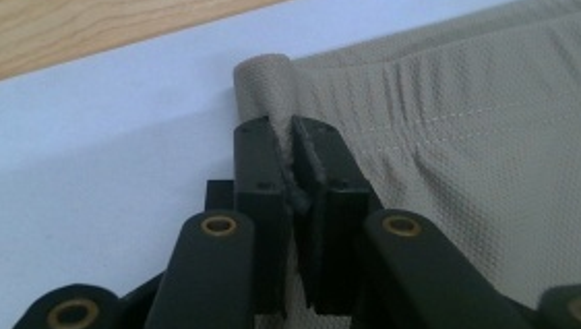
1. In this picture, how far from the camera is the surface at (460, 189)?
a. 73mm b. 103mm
b.
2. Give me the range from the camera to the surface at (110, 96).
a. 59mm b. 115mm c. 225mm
b.
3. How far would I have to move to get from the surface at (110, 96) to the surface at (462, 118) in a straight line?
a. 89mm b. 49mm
a.
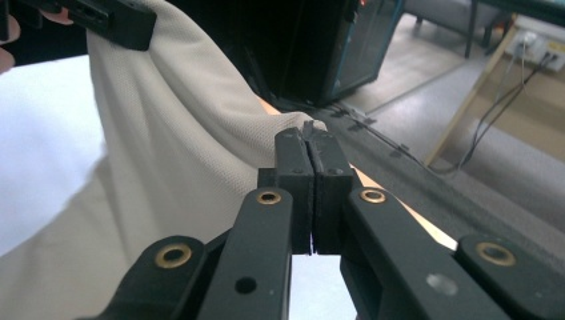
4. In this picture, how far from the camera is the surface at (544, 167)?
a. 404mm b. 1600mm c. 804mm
b.
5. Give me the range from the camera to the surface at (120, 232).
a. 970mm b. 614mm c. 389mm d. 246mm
d.
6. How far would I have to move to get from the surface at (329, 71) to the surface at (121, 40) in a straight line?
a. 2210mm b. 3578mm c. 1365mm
c.
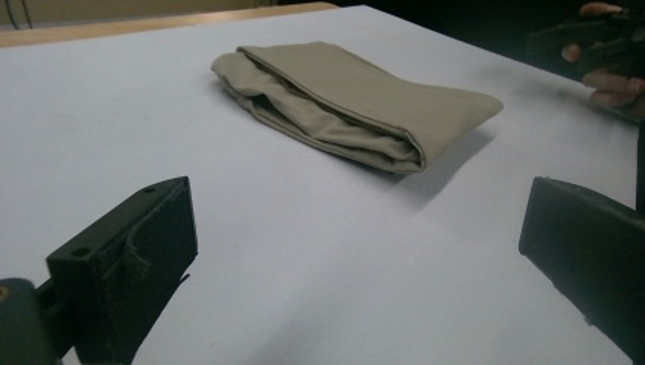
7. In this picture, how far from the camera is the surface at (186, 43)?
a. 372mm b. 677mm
a.
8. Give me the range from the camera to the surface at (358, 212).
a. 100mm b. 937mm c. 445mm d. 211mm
d.
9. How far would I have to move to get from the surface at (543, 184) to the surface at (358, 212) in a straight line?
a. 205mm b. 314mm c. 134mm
c.
